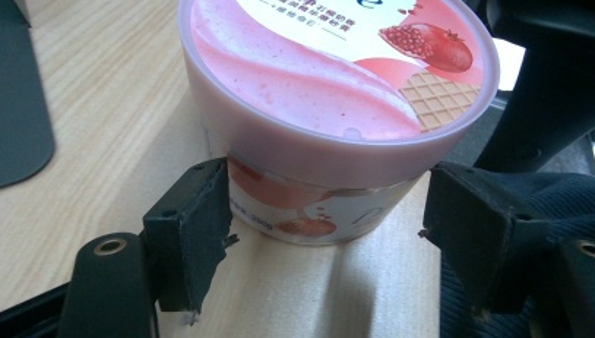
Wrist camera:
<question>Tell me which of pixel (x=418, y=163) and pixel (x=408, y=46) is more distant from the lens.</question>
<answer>Pixel (x=408, y=46).</answer>
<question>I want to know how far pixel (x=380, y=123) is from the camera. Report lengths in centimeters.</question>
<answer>Approximately 7.6 cm.</answer>
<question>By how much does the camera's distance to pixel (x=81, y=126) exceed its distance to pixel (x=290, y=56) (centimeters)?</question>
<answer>Approximately 6.0 cm.</answer>
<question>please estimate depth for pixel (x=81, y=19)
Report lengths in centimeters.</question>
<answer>Approximately 18.4 cm.</answer>
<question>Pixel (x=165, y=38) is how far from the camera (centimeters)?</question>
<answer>Approximately 18.5 cm.</answer>
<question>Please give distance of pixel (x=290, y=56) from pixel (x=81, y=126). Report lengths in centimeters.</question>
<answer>Approximately 11.4 cm.</answer>
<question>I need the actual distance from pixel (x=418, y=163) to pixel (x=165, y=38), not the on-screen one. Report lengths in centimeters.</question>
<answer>Approximately 17.1 cm.</answer>
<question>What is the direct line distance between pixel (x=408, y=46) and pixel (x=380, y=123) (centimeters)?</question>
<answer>Approximately 3.3 cm.</answer>
